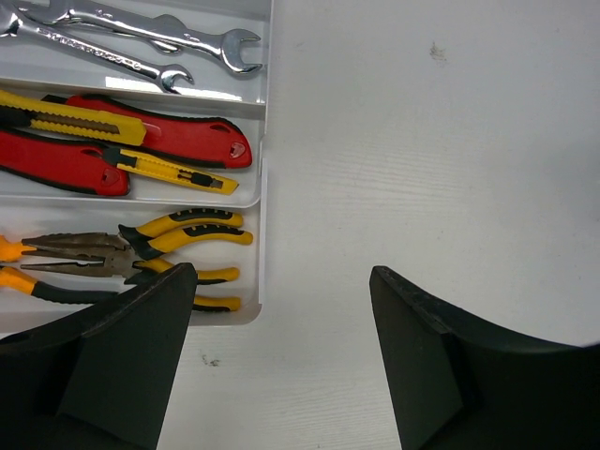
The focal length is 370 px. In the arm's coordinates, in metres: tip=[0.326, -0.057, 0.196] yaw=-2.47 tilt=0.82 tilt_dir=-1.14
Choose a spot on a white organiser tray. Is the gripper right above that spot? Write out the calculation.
White organiser tray: pixel (34, 70)
Where the gripper would land: (241, 233)
Offset right in the image ≈ -0.151 m
Offset up in the image ≈ 0.124 m
Image right, in the arm's axes = (cos(yaw), sin(yaw)) = (cos(-2.47), sin(-2.47)) = (-0.783, -0.622)
Image up, in the arm's axes = (-sin(yaw), cos(yaw)) = (0.622, -0.783)
Move = offset right × image right + offset up × image up = -0.151 × (-0.783, -0.622) + 0.124 × (0.622, -0.783) = (0.195, -0.003) m
Target = tip + move = (0.326, -0.057) + (0.195, -0.003) = (0.521, -0.060) m
Distance to move = √(0.195² + (-0.003)²) = 0.195 m
Lined up (within 0.02 m)? 0.195 ≥ 0.02, so no
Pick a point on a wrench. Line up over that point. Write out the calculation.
Wrench: pixel (15, 25)
Where the gripper would land: (241, 233)
Offset right in the image ≈ -0.159 m
Offset up in the image ≈ 0.153 m
Image right, in the arm's axes = (cos(yaw), sin(yaw)) = (cos(-2.47), sin(-2.47)) = (-0.783, -0.622)
Image up, in the arm's axes = (-sin(yaw), cos(yaw)) = (0.622, -0.783)
Move = offset right × image right + offset up × image up = -0.159 × (-0.783, -0.622) + 0.153 × (0.622, -0.783) = (0.220, -0.021) m
Target = tip + move = (0.326, -0.057) + (0.220, -0.021) = (0.546, -0.078) m
Distance to move = √(0.220² + (-0.021)²) = 0.221 m
Already lined up (within 0.02 m)? 0.221 ≥ 0.02, so no
